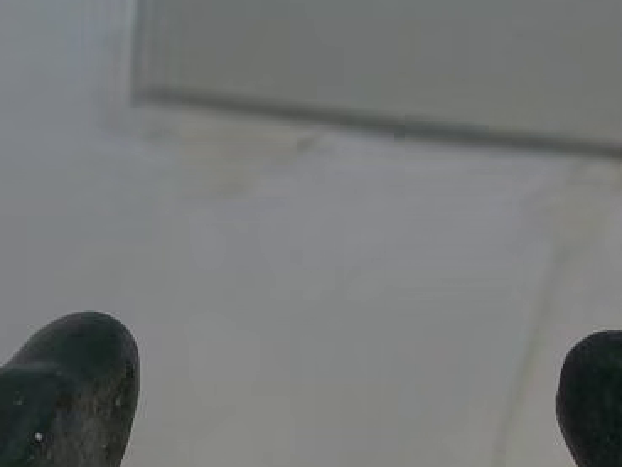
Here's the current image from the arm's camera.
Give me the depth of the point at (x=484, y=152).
43.2 centimetres.
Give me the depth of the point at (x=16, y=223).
39.1 centimetres.
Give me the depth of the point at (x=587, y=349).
9.7 centimetres.
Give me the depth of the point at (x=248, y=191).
41.1 centimetres.
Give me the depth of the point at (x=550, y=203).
45.4 centimetres.
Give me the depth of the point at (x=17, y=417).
6.7 centimetres.
